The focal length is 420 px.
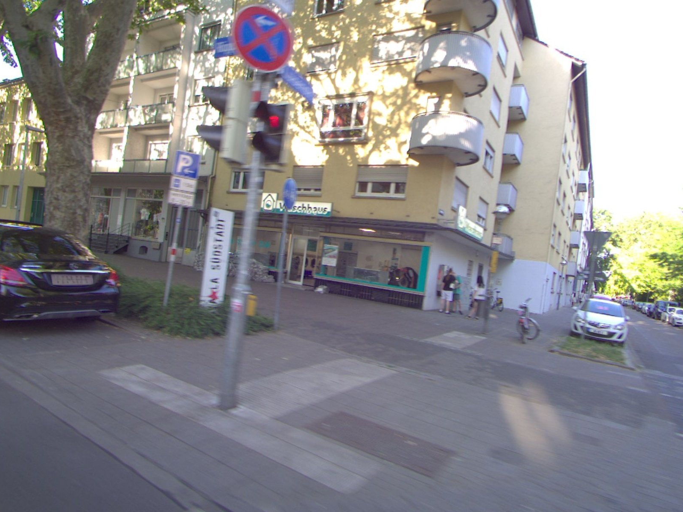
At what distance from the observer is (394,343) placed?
28.7 feet

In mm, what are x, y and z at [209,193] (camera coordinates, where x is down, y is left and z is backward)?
(-3157, 6952, -22390)

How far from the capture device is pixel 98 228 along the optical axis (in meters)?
32.3

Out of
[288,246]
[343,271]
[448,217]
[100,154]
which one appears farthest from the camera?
[100,154]

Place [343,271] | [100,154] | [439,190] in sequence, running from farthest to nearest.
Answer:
[100,154], [343,271], [439,190]

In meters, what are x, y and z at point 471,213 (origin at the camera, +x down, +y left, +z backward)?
(-1.92, -6.15, -20.00)

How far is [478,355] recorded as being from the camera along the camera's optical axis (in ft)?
28.9

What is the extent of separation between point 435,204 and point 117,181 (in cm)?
2039

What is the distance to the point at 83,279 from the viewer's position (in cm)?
600

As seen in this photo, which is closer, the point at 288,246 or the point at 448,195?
the point at 448,195

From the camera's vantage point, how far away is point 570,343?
1227cm

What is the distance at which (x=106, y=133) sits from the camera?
94.2 ft

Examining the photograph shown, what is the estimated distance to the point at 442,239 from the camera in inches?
660

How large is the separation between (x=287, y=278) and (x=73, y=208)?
11.6 metres

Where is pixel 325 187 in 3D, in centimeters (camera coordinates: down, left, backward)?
(-291, 73, -1888)

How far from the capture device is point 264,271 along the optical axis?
19.5m

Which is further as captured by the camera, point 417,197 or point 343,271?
point 343,271

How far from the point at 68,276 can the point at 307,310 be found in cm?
725

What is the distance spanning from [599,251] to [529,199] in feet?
44.0

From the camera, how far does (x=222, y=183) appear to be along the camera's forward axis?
22.3 meters

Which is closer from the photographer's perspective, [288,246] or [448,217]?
[448,217]

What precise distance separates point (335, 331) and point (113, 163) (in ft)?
77.7

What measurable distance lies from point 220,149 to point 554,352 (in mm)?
9687
